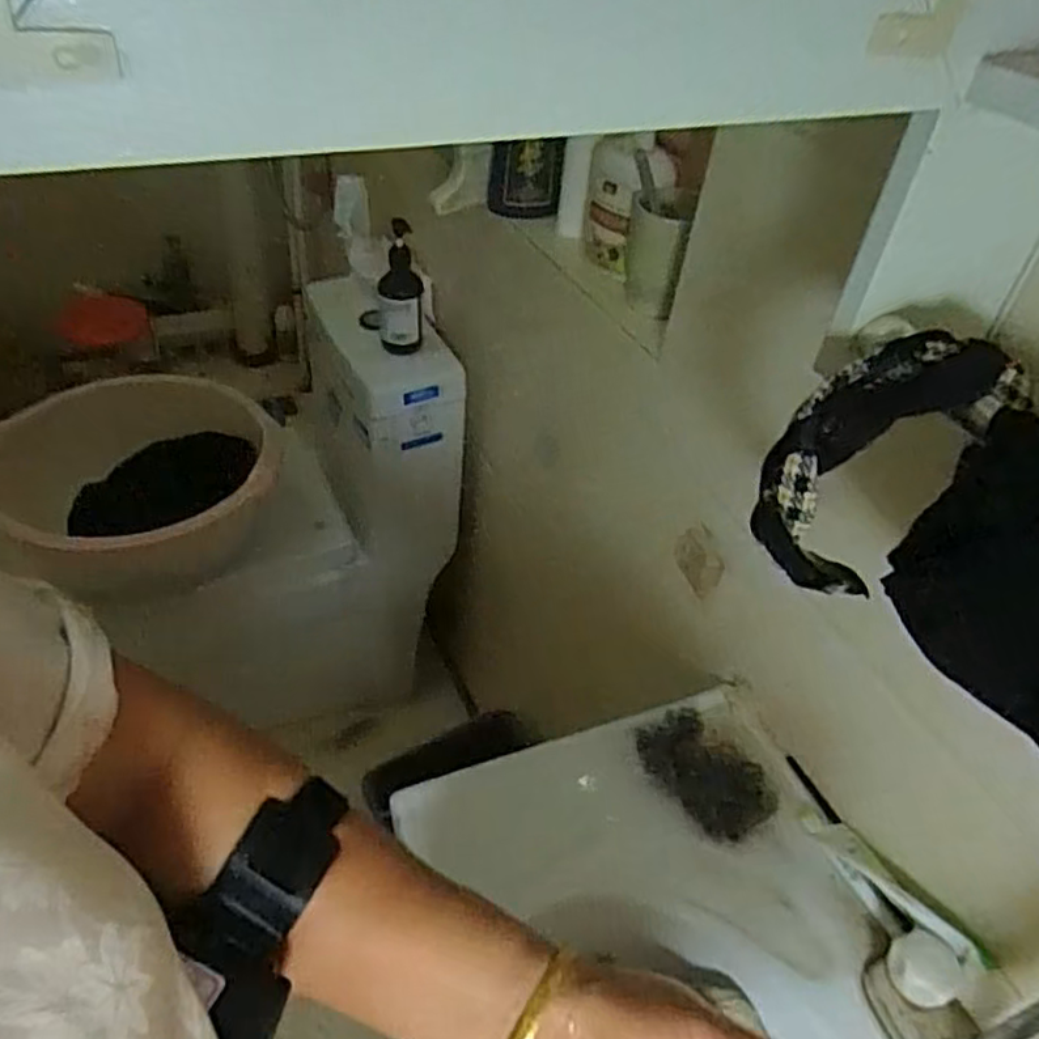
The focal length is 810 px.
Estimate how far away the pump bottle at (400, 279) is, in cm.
111.6
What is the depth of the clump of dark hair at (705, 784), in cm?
66.0
